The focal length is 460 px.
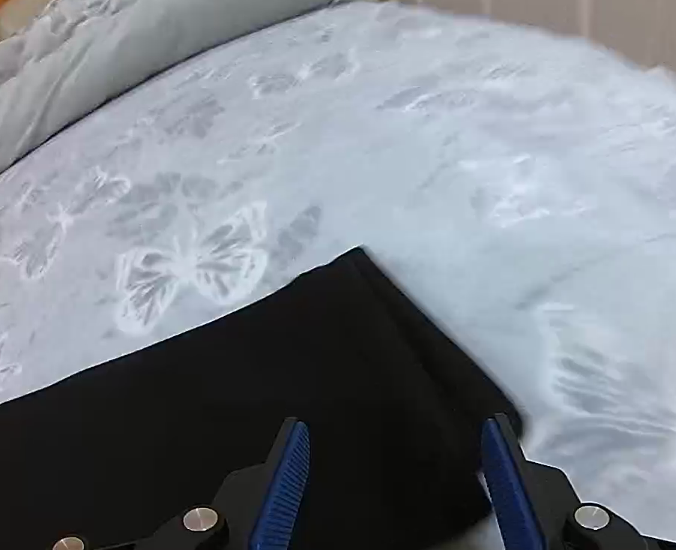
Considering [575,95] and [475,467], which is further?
[575,95]

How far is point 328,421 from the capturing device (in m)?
0.16

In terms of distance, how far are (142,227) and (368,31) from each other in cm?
39.8

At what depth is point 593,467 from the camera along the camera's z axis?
131 millimetres

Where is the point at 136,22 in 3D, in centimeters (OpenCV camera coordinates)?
(-35.5, -43.2, 65.7)

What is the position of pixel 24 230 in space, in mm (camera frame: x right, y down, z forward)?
(-339, -54, 416)

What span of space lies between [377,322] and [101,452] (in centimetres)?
13.3

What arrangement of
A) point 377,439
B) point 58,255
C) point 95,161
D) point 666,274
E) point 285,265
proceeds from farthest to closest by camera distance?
point 95,161
point 58,255
point 285,265
point 666,274
point 377,439

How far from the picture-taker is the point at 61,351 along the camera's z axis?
0.25 metres

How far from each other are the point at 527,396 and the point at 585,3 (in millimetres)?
1211

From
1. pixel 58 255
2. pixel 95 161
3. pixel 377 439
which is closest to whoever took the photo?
pixel 377 439

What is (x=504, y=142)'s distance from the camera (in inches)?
10.95

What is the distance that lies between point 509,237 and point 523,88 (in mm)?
189

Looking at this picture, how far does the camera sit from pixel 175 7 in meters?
0.66

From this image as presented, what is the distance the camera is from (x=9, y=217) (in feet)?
1.56

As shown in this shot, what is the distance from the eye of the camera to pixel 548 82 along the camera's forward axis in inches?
13.23

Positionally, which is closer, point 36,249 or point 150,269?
point 150,269

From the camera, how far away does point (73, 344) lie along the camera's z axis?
25.3 centimetres

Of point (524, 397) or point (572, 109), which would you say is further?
point (572, 109)

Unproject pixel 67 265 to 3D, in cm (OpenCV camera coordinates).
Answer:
(-21.6, -1.2, 32.6)

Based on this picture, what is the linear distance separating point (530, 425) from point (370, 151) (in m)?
0.21

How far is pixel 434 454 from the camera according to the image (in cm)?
14.0

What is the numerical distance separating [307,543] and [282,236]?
0.17 m
